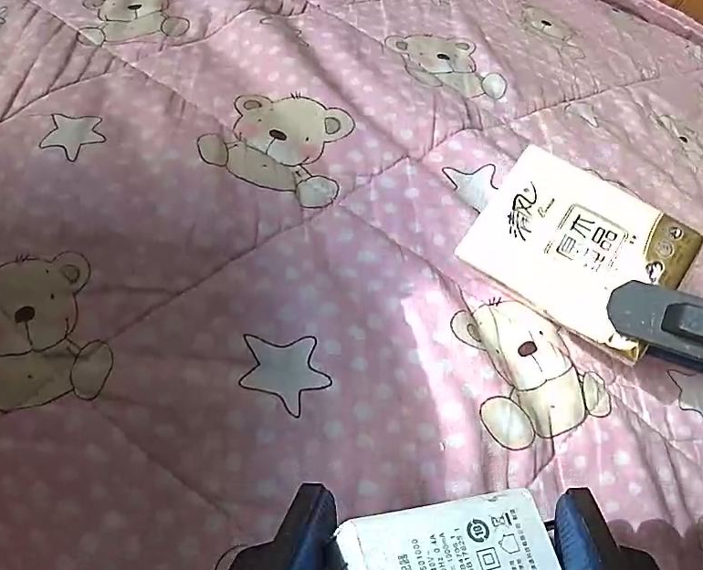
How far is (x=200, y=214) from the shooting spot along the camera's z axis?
0.198 m

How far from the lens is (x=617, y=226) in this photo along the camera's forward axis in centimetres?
17.6

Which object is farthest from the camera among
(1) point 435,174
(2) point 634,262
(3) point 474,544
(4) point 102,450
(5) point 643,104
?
(5) point 643,104

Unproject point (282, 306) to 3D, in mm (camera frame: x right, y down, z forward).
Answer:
(-23, 7, 185)

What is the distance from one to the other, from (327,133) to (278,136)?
0.021 metres

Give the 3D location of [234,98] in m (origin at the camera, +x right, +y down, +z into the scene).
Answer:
(-0.053, -0.082, 0.236)

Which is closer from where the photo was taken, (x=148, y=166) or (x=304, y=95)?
(x=148, y=166)

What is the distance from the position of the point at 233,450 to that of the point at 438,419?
0.066 meters

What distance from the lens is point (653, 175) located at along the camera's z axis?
284 mm

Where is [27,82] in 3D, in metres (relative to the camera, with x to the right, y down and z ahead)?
(-0.153, -0.097, 0.218)

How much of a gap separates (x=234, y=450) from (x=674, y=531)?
157 mm

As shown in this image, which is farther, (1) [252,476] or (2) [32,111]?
(2) [32,111]

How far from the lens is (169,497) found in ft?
0.472

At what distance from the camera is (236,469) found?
15.3cm

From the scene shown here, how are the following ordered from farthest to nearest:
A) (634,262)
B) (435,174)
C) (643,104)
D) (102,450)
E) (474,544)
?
(643,104), (435,174), (634,262), (102,450), (474,544)

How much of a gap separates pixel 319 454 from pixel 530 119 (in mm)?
210

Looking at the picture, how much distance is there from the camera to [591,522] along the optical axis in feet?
0.309

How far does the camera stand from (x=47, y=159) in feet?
0.649

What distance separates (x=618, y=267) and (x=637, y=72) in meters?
0.273

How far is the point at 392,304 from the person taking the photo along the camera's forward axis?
19.5 centimetres

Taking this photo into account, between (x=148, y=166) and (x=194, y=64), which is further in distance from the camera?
(x=194, y=64)

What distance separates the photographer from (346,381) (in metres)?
0.175

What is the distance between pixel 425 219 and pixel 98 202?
126 millimetres
